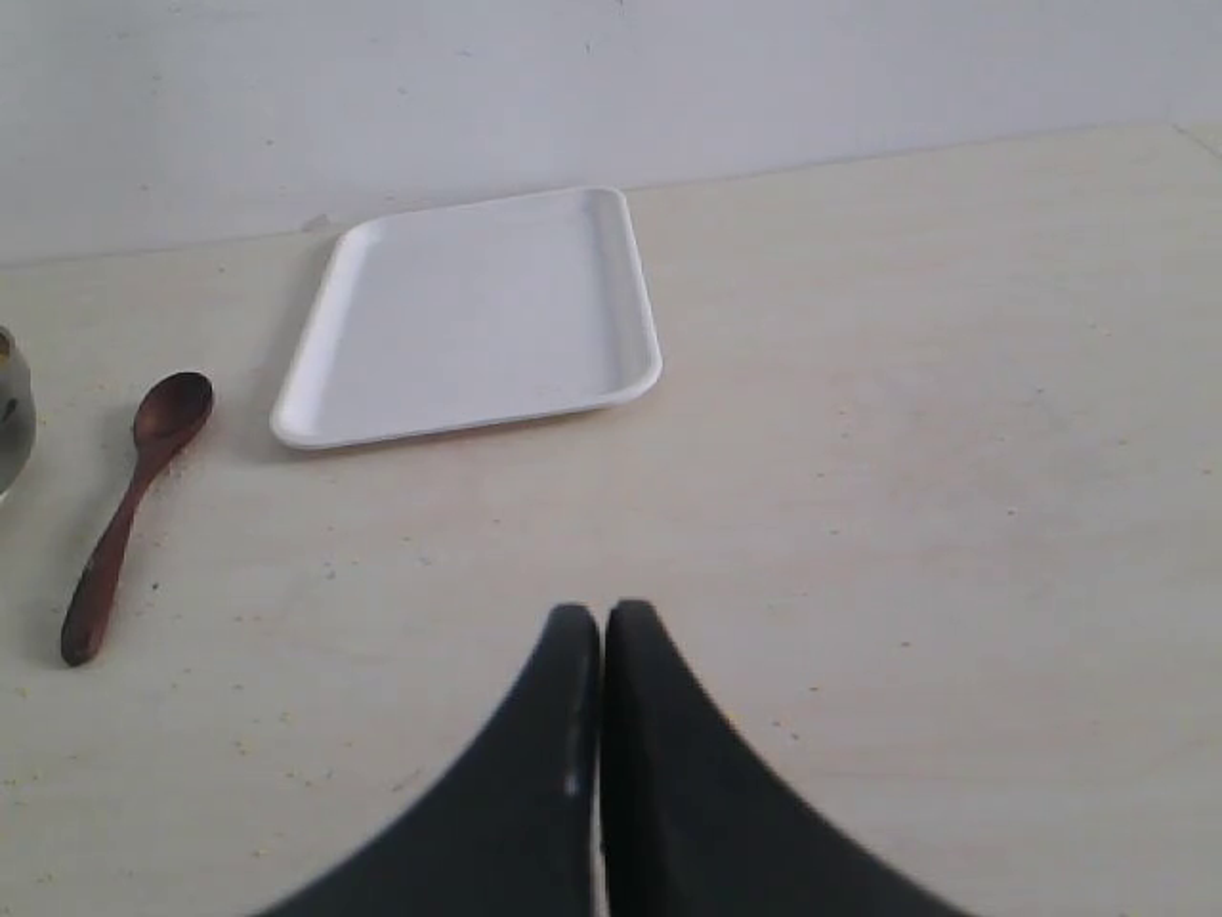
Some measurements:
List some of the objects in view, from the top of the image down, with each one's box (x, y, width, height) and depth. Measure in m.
white plastic tray: [271, 187, 392, 262], 0.541 m
brown wooden spoon: [61, 373, 153, 294], 0.490 m

